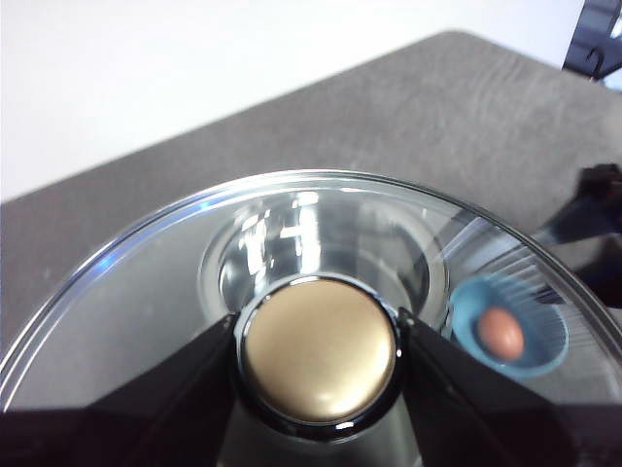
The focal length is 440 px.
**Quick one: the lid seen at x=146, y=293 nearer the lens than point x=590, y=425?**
No.

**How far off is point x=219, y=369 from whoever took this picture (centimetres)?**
About 10.3 centimetres.

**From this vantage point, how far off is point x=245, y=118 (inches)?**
33.7 inches, roughly.

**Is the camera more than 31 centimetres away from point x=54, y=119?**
Yes.

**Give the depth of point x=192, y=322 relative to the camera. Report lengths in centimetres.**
It's about 19.5 centimetres away.

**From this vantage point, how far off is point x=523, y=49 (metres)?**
About 1.304 metres.

